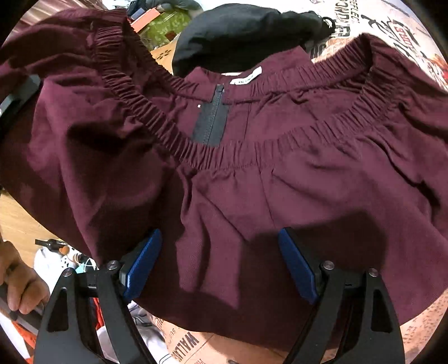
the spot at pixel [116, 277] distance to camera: 6.3 centimeters
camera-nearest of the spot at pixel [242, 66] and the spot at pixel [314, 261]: the spot at pixel [314, 261]
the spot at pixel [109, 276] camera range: 6.0 centimeters
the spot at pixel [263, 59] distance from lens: 20.5 centimeters
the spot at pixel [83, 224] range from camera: 7.1 centimeters
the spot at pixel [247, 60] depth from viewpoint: 21.6 centimeters
